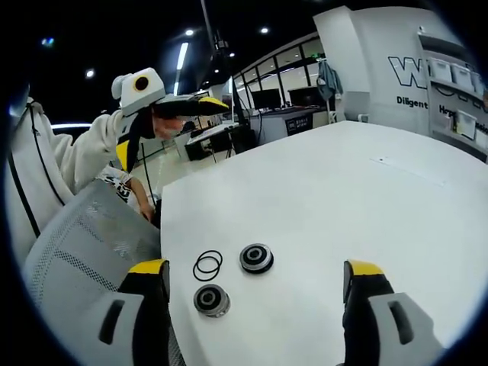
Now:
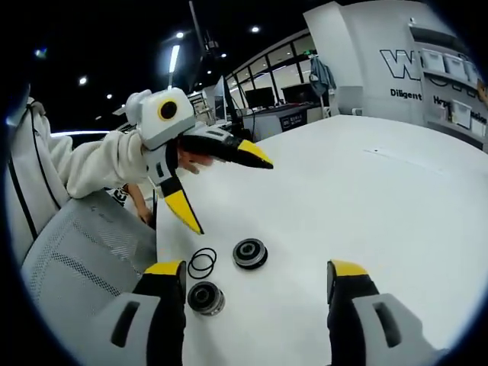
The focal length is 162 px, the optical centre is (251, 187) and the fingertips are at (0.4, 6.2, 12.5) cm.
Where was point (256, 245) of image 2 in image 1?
[263, 251]
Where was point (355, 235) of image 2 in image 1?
[360, 242]
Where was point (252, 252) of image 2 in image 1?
[258, 256]
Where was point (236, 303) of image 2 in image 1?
[242, 307]
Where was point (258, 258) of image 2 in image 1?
[265, 263]
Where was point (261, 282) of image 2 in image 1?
[267, 286]
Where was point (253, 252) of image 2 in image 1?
[260, 257]
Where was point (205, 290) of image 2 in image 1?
[211, 293]
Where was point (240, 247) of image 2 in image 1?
[247, 251]
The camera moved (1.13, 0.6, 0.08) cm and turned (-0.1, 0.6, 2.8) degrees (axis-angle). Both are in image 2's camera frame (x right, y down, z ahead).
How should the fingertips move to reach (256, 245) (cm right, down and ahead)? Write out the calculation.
In image 1: (263, 251)
Lens distortion: small
With the camera's turn undone = (263, 251) rotated by (0.1, -0.6, -2.8) degrees = (264, 250)
Shift in x = 264 − 256 = 8 px, too small to triangulate
Depth ≈ 19.6 cm
Right of the camera ≈ 0.6 cm
Down from the camera ≈ 7.4 cm
From the fingertips = (right, down, depth) − fingertips = (0.6, 7.4, 19.6) − (0.4, 6.2, 12.5) = (0.2, 1.2, 7.1) cm
Is that point where the fingertips would close? no
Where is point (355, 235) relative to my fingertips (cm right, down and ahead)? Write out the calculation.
In image 1: (360, 242)
Lens distortion: too large to triangulate
Depth ≈ 17.9 cm
Right of the camera ≈ 14.0 cm
Down from the camera ≈ 6.5 cm
From the fingertips = (right, down, depth) − fingertips = (14.0, 6.5, 17.9) − (0.4, 6.2, 12.5) = (13.6, 0.3, 5.4) cm
Is that point where the fingertips would close? no
